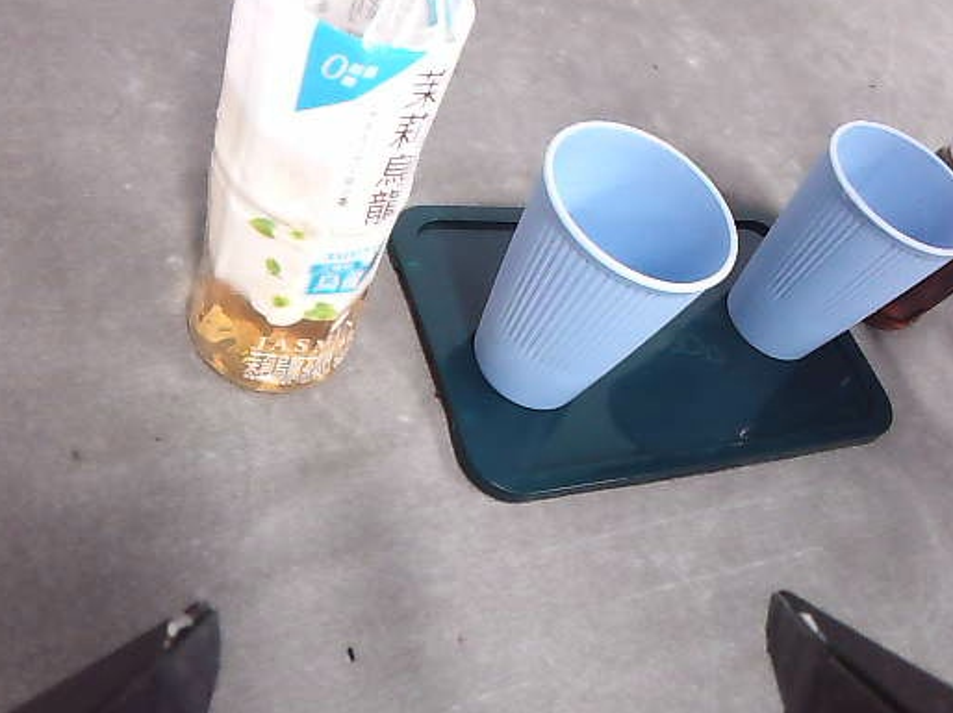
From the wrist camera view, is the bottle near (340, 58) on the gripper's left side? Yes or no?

Yes

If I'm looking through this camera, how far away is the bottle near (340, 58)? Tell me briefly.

218 millimetres or so.

